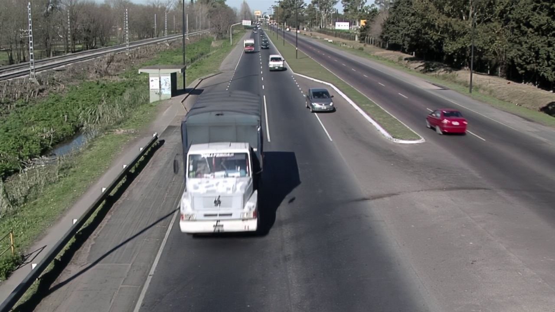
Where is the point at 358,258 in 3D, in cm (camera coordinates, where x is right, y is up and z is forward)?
(190, -240, 1238)

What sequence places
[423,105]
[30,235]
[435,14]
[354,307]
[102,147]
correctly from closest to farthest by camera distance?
1. [354,307]
2. [30,235]
3. [102,147]
4. [423,105]
5. [435,14]

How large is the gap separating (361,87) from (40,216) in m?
34.4

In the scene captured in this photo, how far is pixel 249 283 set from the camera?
1120cm

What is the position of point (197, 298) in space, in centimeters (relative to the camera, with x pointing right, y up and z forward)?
(-160, -285, 1057)

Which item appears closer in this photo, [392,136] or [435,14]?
[392,136]

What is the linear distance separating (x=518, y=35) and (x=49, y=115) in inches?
1540

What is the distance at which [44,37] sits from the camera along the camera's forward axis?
79625 mm

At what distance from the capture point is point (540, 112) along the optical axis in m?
37.4

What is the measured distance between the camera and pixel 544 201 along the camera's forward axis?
672 inches

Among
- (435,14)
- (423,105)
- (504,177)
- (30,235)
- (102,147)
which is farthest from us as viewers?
(435,14)

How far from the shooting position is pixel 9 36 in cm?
6644

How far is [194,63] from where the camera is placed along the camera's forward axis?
7162 cm

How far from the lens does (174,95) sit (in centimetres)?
4044

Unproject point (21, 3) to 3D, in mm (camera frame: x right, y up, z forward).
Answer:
(-34841, 20774, 72062)

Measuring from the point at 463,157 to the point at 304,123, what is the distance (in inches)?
395

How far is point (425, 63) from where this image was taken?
6569 cm

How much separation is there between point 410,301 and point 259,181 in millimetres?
7775

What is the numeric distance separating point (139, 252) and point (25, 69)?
46.3m

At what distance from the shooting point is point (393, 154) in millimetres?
23609

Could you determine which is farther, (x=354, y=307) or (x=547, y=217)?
(x=547, y=217)

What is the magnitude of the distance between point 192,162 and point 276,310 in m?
5.04

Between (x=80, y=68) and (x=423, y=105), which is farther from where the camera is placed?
(x=80, y=68)
